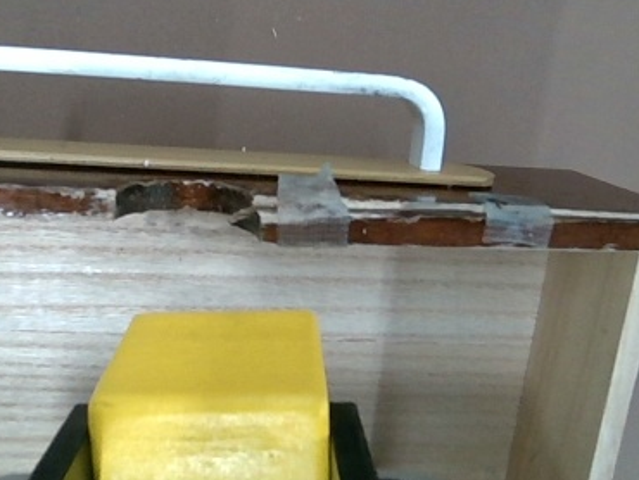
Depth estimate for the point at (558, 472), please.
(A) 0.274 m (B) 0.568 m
(A) 0.274 m
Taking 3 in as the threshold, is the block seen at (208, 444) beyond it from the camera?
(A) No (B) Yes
(B) Yes
